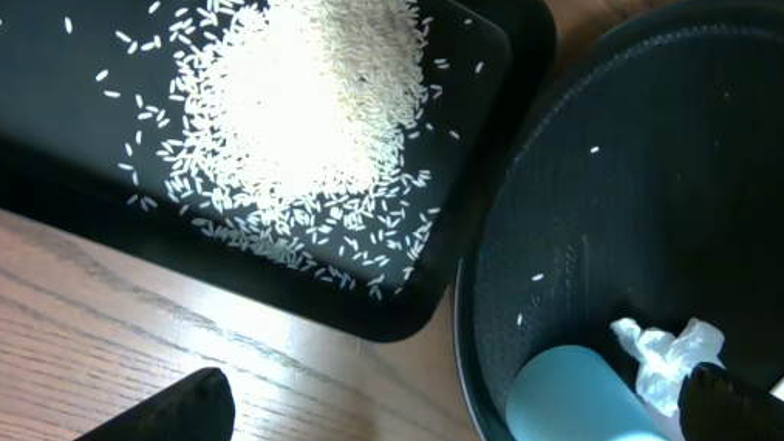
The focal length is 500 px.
moving the gripper right: does that increase its distance from the pale blue cup at (583, 429)? Reply YES or NO.
Answer:
NO
What lateral direction should the gripper take to retreat from the shallow black tray at (47, 130)?
Answer:
right
With respect to the pale blue cup at (583, 429), does the shallow black tray at (47, 130) appear down or up in the frame?
Answer:
up
